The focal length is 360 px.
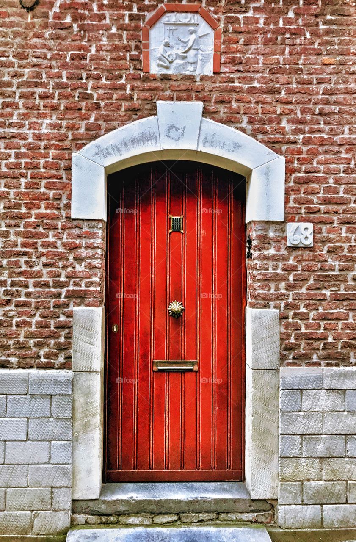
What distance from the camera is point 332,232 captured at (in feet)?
10.1

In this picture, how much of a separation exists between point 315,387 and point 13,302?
2.61 meters

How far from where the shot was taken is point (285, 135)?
3066 millimetres

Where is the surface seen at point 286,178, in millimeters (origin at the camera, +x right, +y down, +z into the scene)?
(923, -791, 3074)

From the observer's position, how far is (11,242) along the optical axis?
9.84 ft

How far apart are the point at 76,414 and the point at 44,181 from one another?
1.94m

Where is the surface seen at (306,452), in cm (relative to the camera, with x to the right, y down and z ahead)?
(106, 150, 299)

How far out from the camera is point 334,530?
297cm

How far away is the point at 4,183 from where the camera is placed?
118 inches

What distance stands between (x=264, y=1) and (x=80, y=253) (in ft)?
8.56

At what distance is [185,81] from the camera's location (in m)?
3.04

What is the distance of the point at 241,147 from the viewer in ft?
9.90

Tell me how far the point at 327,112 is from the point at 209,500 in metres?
3.40

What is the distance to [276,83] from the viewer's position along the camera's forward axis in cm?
305

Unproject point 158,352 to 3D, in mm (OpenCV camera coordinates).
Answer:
(-174, 732, 3225)

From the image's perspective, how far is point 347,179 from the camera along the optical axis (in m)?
3.08

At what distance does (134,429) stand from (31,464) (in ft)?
2.81

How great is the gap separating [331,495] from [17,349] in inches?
113
